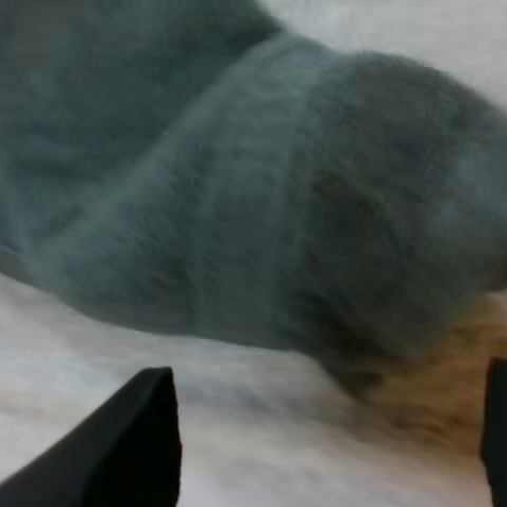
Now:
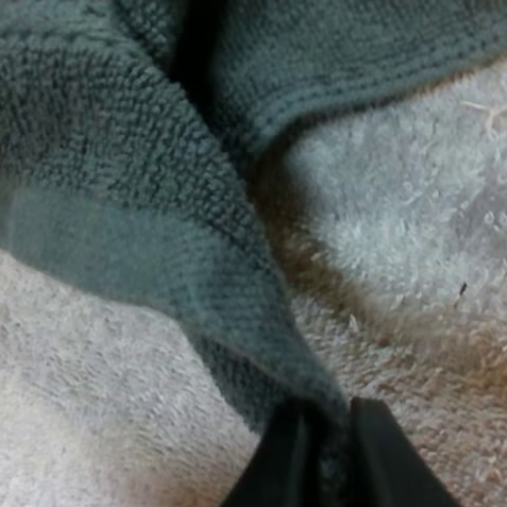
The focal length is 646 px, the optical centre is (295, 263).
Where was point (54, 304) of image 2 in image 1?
out of view
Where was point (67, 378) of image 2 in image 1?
out of view
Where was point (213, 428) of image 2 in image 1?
out of view
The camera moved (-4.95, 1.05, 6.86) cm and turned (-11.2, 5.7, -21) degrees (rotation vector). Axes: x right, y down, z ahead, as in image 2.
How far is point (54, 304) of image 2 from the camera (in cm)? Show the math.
In image 1: out of view, so can't triangulate
Estimated depth ≈ 18.6 cm
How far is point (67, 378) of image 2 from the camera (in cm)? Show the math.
In image 1: out of view, so can't triangulate
Estimated depth ≈ 18.5 cm
